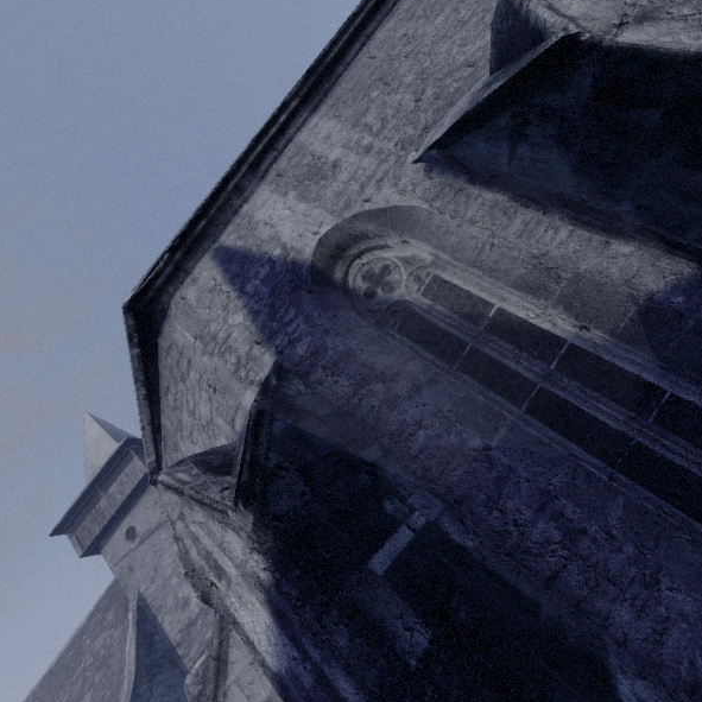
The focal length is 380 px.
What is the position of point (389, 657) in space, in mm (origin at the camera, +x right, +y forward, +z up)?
(147, 1483, -1177)

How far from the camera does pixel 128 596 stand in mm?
13380

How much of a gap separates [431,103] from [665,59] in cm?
223

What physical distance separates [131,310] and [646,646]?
4.64 m

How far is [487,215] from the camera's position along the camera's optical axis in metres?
2.98

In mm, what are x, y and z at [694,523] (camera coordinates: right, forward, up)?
(2044, 2241, -1024)

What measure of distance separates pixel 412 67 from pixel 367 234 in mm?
1830

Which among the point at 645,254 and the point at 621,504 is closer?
the point at 621,504

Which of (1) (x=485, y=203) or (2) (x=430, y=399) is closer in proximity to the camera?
(2) (x=430, y=399)

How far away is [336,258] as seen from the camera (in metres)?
3.61

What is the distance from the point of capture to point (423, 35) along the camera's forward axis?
12.6 ft

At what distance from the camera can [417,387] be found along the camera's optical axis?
9.26ft

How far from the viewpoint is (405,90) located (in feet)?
12.1

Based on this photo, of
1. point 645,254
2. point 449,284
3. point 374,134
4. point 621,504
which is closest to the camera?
point 621,504

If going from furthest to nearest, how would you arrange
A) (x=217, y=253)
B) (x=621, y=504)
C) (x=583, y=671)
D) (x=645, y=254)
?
(x=217, y=253)
(x=645, y=254)
(x=621, y=504)
(x=583, y=671)

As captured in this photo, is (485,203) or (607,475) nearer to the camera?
(607,475)

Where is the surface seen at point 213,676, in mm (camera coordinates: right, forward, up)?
(-1365, 3871, -3228)

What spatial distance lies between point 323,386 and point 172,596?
13678 millimetres

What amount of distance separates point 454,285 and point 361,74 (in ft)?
8.63

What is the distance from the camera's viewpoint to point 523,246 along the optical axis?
2805 millimetres

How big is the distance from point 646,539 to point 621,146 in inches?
87.7

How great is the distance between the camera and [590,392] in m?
2.61

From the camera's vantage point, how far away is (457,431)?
2.60 m
